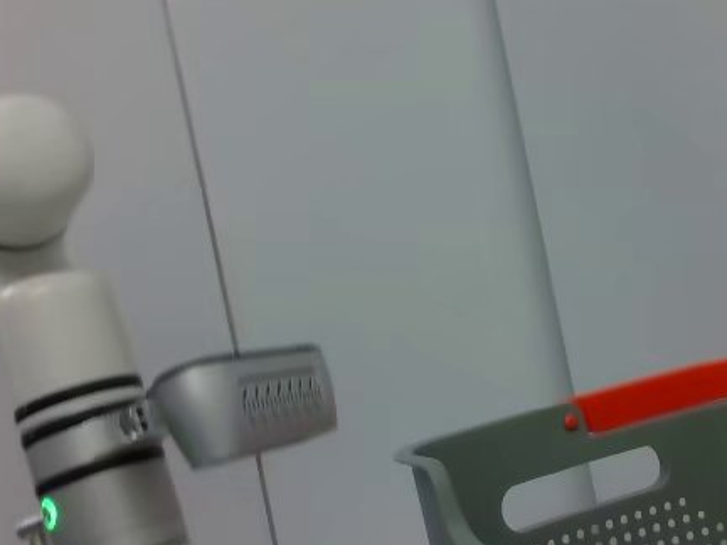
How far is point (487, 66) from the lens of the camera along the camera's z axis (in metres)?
0.94

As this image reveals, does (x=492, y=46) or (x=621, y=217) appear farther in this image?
(x=492, y=46)

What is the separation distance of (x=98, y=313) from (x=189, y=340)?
1.160 ft

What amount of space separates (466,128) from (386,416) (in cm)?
27.2

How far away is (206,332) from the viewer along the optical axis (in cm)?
85.4

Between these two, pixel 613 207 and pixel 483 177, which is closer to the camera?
pixel 613 207

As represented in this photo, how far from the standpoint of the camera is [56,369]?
0.48 metres

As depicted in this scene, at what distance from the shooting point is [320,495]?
2.873 feet

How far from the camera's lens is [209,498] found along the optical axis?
0.85m

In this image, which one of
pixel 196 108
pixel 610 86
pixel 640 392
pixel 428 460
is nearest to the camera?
pixel 428 460

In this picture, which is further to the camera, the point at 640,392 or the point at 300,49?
the point at 300,49

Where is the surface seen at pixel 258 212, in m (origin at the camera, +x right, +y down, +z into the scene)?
(-0.089, -0.051, 0.873)

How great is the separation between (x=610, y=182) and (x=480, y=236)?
18.8cm

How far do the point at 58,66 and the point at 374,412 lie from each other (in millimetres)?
386

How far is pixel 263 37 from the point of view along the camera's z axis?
2.892 feet

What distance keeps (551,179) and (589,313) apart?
117 mm

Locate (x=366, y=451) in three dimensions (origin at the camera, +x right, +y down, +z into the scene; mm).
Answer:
(2, 156, 889)

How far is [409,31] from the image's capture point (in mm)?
919

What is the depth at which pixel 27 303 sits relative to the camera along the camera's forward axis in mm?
487

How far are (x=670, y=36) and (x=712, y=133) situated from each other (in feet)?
0.24

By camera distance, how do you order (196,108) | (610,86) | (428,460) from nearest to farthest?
(428,460) → (610,86) → (196,108)

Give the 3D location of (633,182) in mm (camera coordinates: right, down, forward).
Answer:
(197, -66, 735)

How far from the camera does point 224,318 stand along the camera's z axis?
860 millimetres
